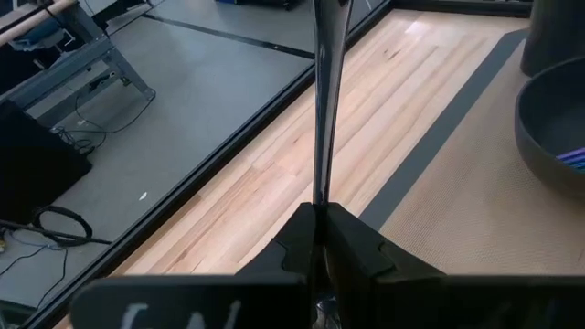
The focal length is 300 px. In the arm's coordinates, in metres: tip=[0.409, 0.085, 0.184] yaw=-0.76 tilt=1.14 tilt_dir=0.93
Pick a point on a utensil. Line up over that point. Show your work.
Utensil: at (325, 100)
Where the gripper would land: (322, 218)
Gap right in the image ≈ 0.010 m
Gap up in the image ≈ 0.010 m
Image right, in the arm's axes = (cos(yaw), sin(yaw)) = (cos(-0.76), sin(-0.76)) = (0.725, -0.689)
Image up, in the arm's axes = (-sin(yaw), cos(yaw)) = (0.689, 0.725)
Move = gap right × image right + gap up × image up = 0.010 × (0.725, -0.689) + 0.010 × (0.689, 0.725) = (0.014, 0.000) m
Target = tip + move = (0.409, 0.085) + (0.014, 0.000) = (0.423, 0.085) m
Length of the move = √(0.014² + 0.000²) = 0.014 m
Lined up before the move (within 0.02 m)? 0.014 < 0.02, so yes
